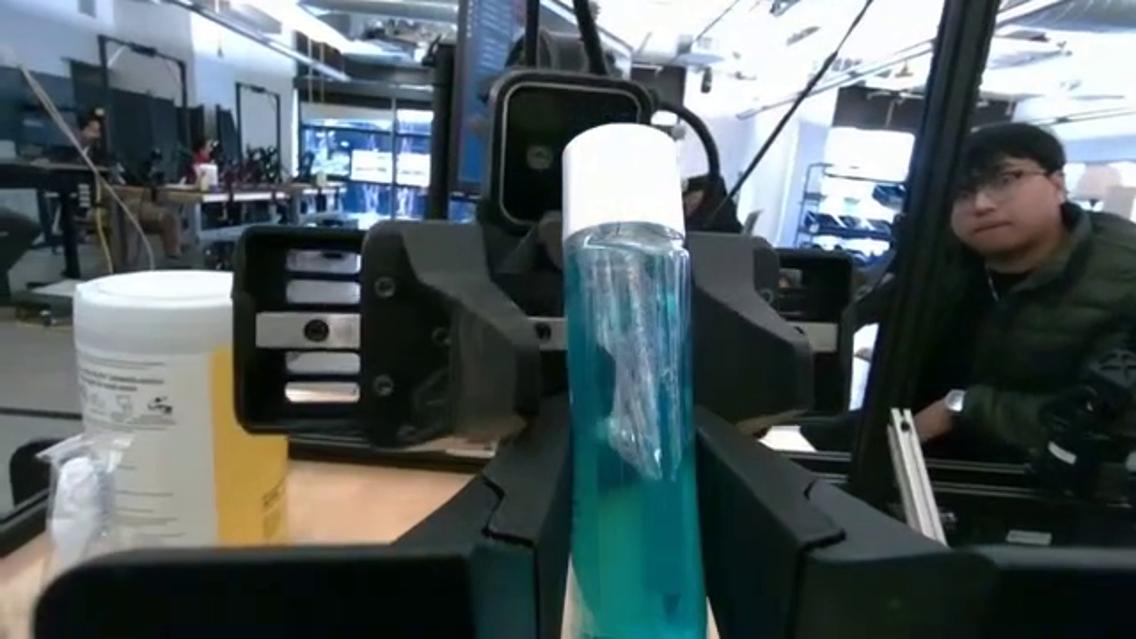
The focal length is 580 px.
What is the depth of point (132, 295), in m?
0.310
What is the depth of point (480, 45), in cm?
101.2
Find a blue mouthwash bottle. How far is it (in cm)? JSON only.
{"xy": [636, 595], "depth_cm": 8.6}
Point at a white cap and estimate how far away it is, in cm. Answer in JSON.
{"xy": [622, 157], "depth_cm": 10.1}
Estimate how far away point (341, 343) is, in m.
0.161
